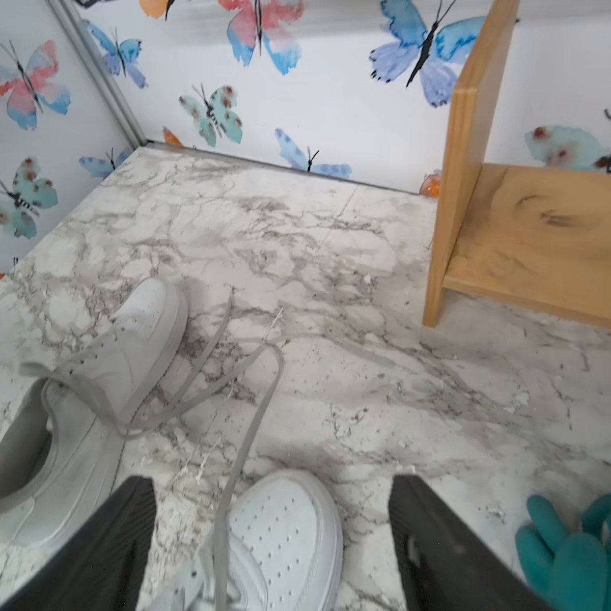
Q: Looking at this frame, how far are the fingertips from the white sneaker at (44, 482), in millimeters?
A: 266 millimeters
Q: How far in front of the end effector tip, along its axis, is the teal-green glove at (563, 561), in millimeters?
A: 60 millimeters
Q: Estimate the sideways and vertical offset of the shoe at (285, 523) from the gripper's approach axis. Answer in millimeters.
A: right: 15 millimeters, then down: 149 millimeters
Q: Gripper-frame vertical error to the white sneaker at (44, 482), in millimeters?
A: down: 156 millimeters
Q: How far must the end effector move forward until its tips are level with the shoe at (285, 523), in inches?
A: 3.5 inches
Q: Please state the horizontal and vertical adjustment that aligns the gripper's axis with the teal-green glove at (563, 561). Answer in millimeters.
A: right: 183 millimeters, then down: 137 millimeters
